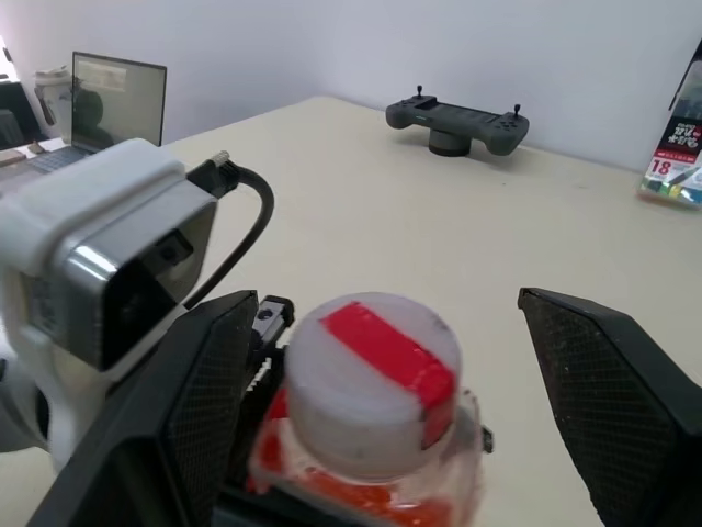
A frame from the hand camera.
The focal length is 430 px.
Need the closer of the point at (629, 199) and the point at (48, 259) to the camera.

point at (48, 259)

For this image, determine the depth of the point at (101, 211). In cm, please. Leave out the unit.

10.5

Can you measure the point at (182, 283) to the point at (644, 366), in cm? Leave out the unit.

11.5

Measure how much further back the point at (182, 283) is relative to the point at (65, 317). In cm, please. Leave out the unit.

2.2

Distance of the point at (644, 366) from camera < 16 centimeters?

Yes.

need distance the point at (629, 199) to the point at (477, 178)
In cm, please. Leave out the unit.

18.7

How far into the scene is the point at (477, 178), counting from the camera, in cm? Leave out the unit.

58.4

